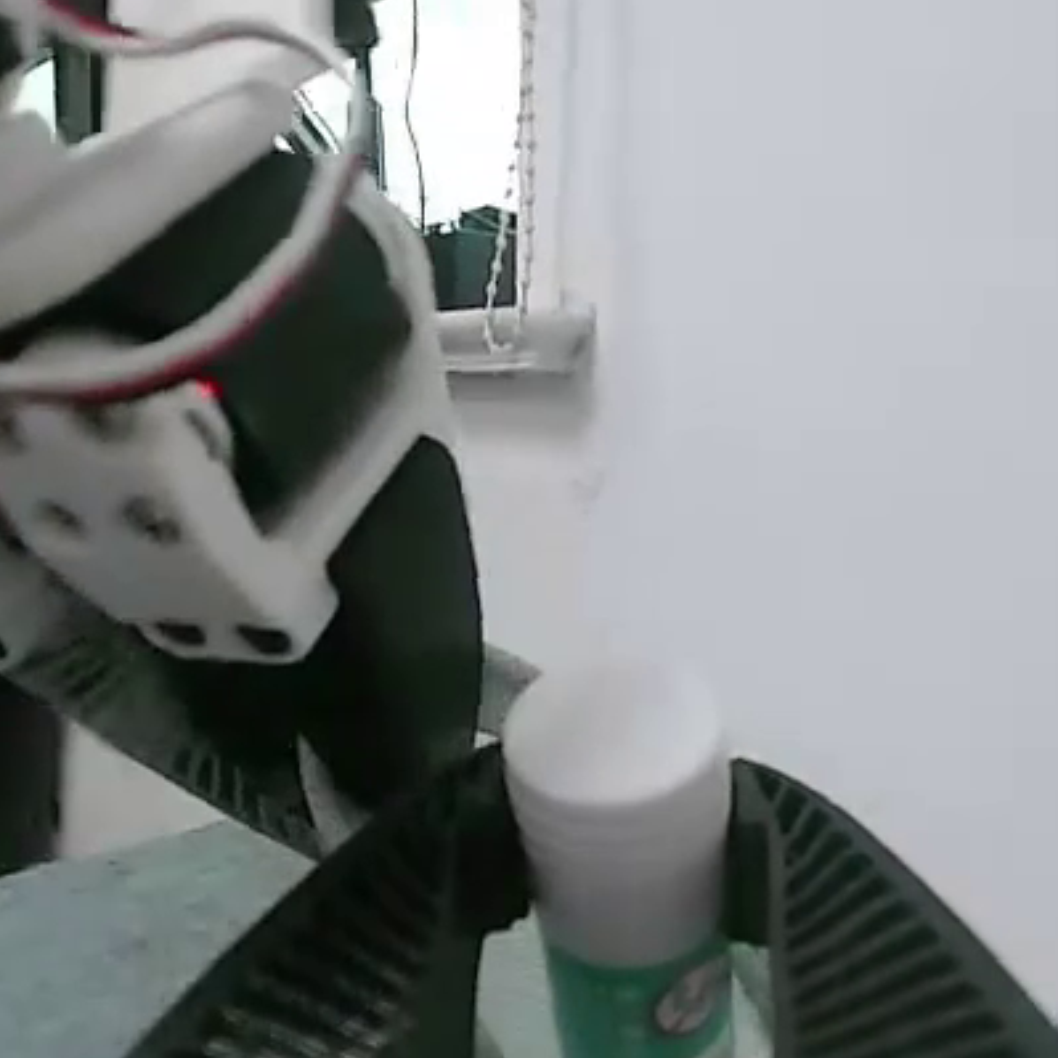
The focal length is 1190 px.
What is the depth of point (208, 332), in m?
0.096
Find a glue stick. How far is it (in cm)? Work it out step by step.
Pixel: (611, 746)
Opposite edges: (537, 912), (722, 891)
Span in pixels = √((722 − 537)² + (912 − 891)²) = 186 px
Actual span ≈ 1.8 cm
Depth = focal length × actual span / span in pixels = 1190 × 1.8 / 186 = 11.5 cm
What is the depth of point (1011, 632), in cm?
46.3
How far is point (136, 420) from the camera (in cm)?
9.2
